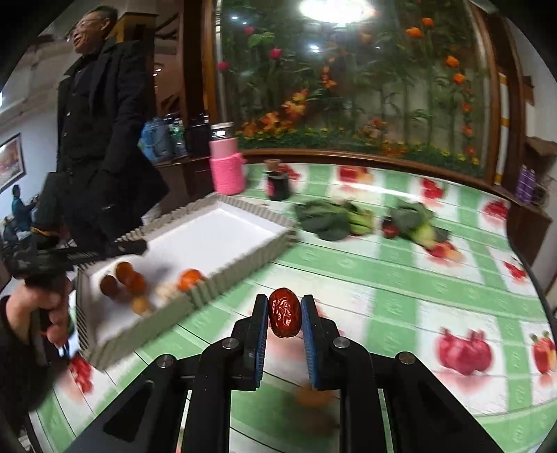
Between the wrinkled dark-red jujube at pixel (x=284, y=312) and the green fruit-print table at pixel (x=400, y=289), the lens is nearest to the wrinkled dark-red jujube.
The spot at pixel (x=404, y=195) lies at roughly 432 mm from the camera.
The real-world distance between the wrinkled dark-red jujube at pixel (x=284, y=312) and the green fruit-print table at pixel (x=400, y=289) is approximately 195 mm.
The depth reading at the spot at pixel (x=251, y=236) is 353 mm.
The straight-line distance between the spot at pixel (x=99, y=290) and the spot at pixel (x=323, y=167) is 550 mm.
